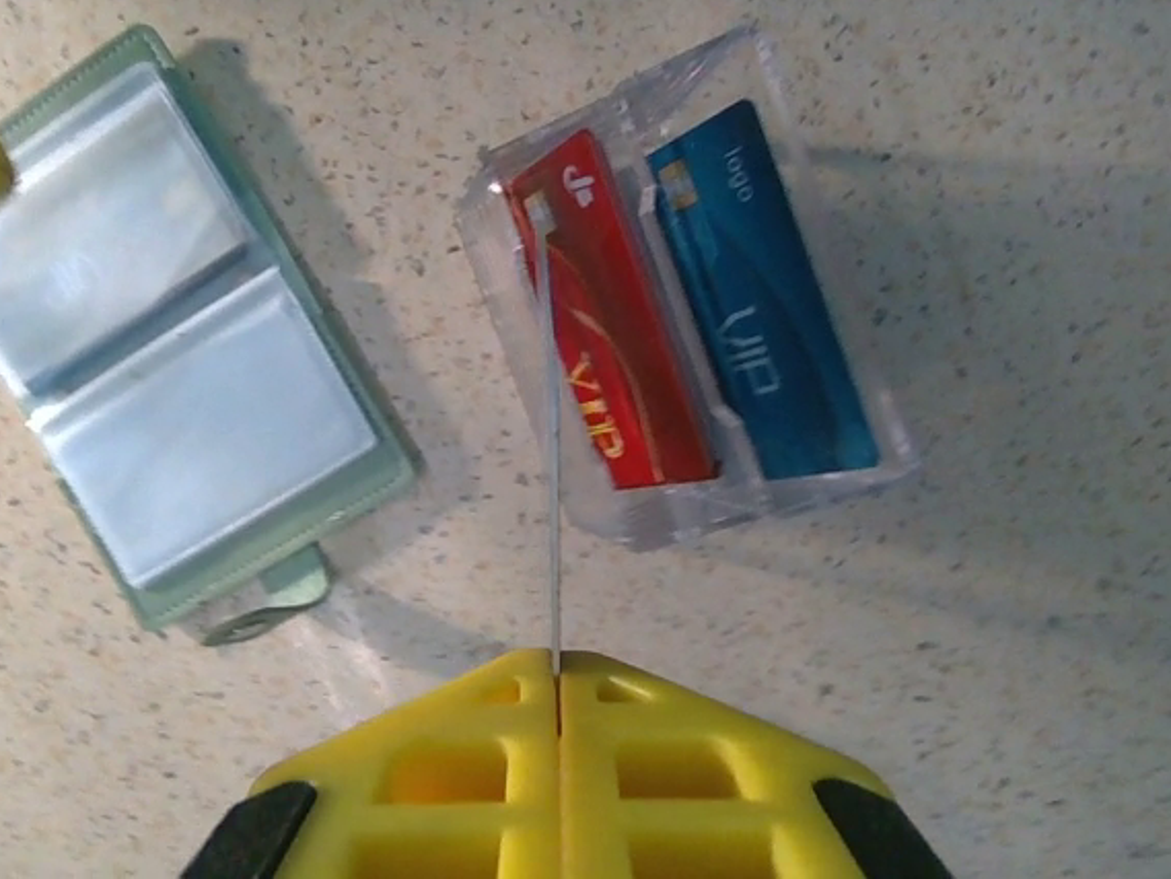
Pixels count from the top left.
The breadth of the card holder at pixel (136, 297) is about 10 cm.
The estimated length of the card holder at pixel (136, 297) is 17 cm.
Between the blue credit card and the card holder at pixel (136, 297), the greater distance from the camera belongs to the card holder.
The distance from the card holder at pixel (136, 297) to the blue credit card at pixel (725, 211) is 17 cm.
